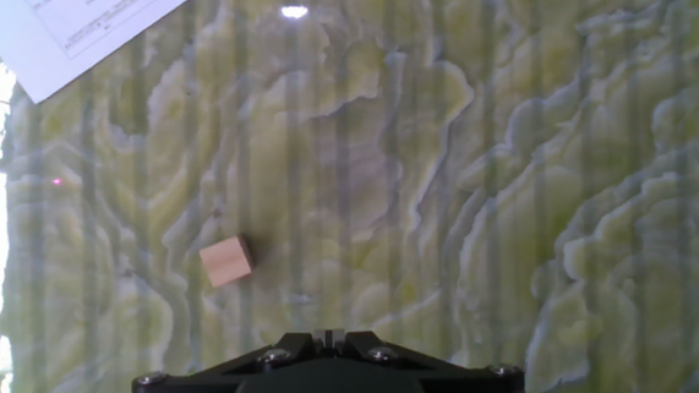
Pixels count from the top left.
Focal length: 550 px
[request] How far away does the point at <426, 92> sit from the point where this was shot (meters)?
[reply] about 0.448 meters
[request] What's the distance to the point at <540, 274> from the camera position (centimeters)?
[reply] about 45.5 centimeters
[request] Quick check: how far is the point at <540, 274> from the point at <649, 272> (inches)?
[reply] about 3.6 inches
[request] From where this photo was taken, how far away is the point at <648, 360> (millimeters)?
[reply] about 461 millimeters
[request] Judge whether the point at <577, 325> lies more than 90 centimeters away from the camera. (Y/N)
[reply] N
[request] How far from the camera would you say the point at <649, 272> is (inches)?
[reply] about 18.1 inches
